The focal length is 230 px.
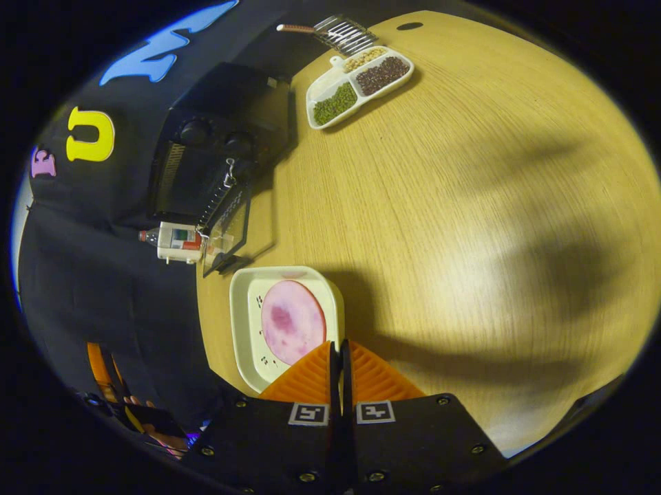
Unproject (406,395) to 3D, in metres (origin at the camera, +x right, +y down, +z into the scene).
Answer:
(0.033, 0.074, 0.072)

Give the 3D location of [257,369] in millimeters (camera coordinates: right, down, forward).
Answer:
(-85, 156, 205)

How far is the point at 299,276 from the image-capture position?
0.173 metres

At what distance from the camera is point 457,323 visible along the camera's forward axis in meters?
0.117

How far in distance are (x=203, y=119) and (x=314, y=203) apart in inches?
7.29

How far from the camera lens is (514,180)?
9.7 cm

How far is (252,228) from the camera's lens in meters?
0.359

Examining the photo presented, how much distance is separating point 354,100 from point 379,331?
0.263 metres

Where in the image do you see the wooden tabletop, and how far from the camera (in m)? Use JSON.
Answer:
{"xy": [480, 206], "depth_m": 0.115}

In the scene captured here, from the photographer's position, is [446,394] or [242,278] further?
[242,278]

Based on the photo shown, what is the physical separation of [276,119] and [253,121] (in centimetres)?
5.2

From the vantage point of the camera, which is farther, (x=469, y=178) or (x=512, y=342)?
(x=469, y=178)

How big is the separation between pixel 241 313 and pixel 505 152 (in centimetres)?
29.4

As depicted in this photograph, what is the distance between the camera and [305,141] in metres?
0.272

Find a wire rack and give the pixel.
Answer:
(343, 33)

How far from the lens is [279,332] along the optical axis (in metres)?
0.185

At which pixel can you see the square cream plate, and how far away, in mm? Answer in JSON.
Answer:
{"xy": [249, 323], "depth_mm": 225}

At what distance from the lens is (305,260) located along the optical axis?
0.239 metres

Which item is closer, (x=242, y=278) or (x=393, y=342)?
(x=393, y=342)

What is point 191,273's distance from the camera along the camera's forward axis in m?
0.870
